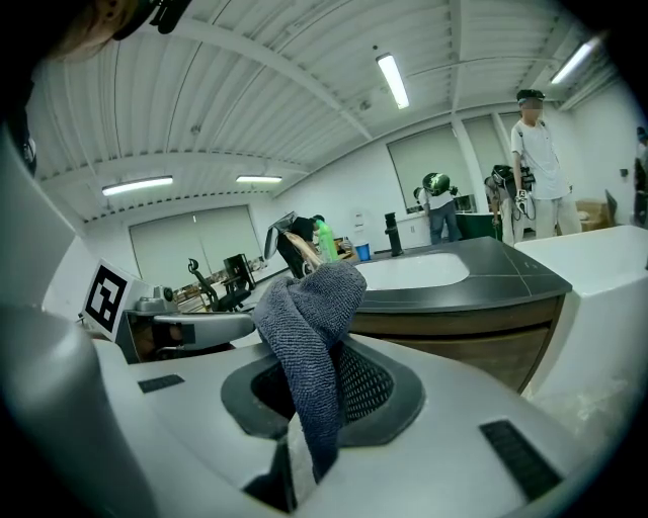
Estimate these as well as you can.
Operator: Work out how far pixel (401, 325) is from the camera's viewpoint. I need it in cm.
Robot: Approximately 26.9 centimeters.
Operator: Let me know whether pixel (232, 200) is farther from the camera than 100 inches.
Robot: yep
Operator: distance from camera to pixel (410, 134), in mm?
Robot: Roughly 2556 millimeters from the viewpoint.
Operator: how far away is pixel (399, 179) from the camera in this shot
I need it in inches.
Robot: Around 120.0 inches.
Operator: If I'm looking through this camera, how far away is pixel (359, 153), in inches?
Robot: Approximately 127.7 inches.
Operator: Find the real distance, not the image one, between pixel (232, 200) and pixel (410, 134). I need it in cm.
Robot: It comes to 492.5 centimeters.
